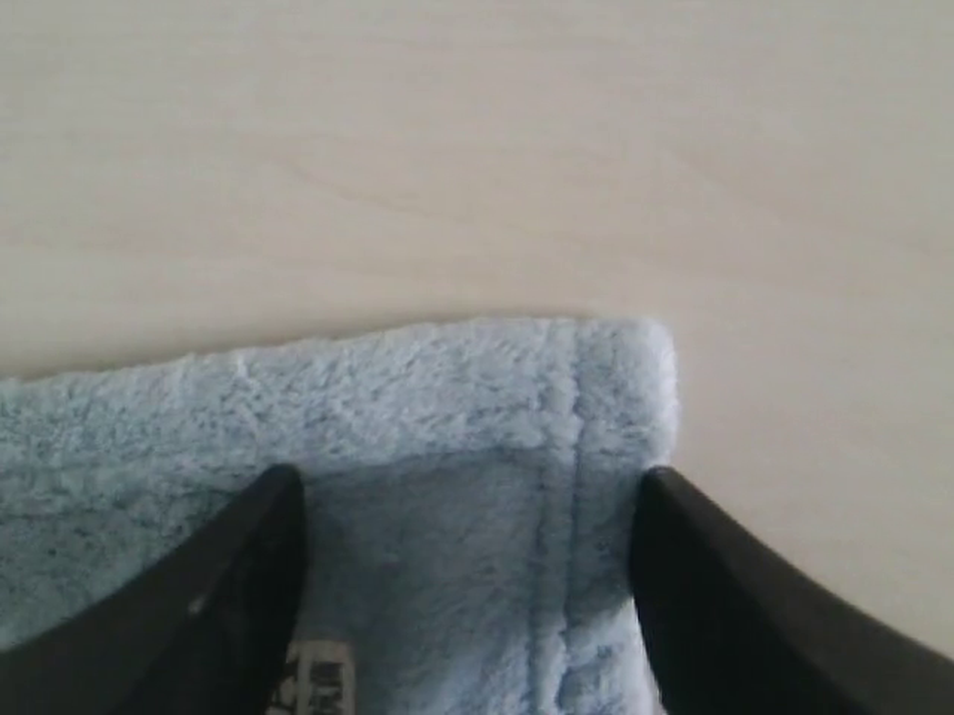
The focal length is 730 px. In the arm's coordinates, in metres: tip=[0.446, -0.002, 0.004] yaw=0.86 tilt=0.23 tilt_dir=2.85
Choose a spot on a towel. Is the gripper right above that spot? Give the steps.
Towel: pixel (471, 455)
Going straight down, the gripper lands at: (471, 522)
Error right in the picture ≈ -0.001 m
Error up in the picture ≈ 0.011 m
Picture right, in the arm's axes = (cos(yaw), sin(yaw)) = (cos(0.86), sin(0.86)) = (0.652, 0.758)
Picture up, in the arm's axes = (-sin(yaw), cos(yaw)) = (-0.758, 0.652)
Move = error right · picture right + error up · picture up = -0.001 · (0.652, 0.758) + 0.011 · (-0.758, 0.652) = (-0.009, 0.006) m
Goal = tip + move = (0.446, -0.002) + (-0.009, 0.006) = (0.437, 0.004) m
Distance to move = √((-0.009)² + 0.006²) = 0.011 m
Lined up (within 0.02 m)? 0.011 < 0.02, so yes
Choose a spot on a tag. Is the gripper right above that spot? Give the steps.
Tag: pixel (316, 685)
Going straight down, the gripper lands at: (471, 522)
Error right in the picture ≈ -0.025 m
Error up in the picture ≈ -0.027 m
Picture right, in the arm's axes = (cos(yaw), sin(yaw)) = (cos(0.86), sin(0.86)) = (0.652, 0.758)
Picture up, in the arm's axes = (-sin(yaw), cos(yaw)) = (-0.758, 0.652)
Move = error right · picture right + error up · picture up = -0.025 · (0.652, 0.758) + (-0.027) · (-0.758, 0.652) = (0.004, -0.037) m
Goal = tip + move = (0.446, -0.002) + (0.004, -0.037) = (0.450, -0.039) m
Distance to move = √(0.004² + (-0.037)²) = 0.037 m
Lined up (within 0.02 m)? 0.037 ≥ 0.02, so no
